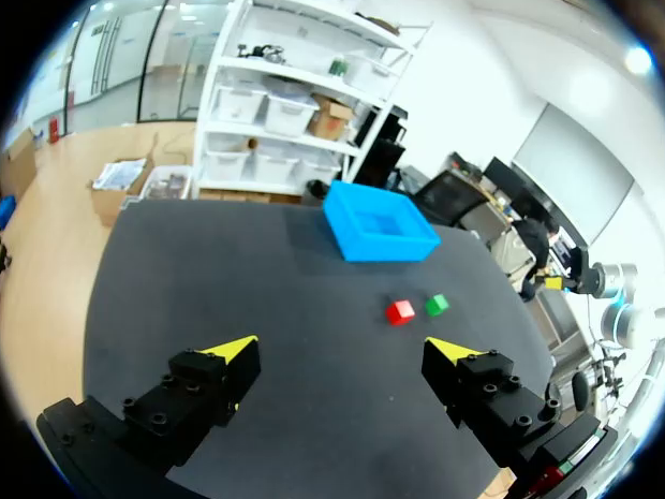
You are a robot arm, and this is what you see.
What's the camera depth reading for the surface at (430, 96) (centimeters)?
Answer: roughly 176.9 cm
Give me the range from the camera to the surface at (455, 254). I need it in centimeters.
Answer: roughly 62.6 cm
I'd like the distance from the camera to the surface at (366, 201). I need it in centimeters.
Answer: roughly 52.7 cm
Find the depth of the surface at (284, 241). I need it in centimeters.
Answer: roughly 38.5 cm
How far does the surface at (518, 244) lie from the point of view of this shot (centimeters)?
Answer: roughly 151.6 cm
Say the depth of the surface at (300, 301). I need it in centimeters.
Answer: roughly 31.4 cm
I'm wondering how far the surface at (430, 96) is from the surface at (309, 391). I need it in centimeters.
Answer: roughly 254.3 cm
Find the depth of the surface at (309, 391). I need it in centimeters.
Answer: roughly 22.8 cm
